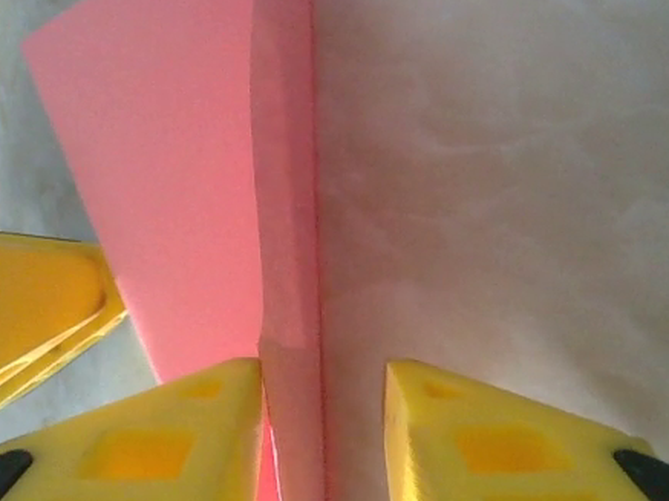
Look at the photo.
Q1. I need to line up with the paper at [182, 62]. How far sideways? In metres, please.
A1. 0.040 to the left

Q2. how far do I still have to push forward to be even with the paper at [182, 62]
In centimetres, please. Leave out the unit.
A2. 9.9

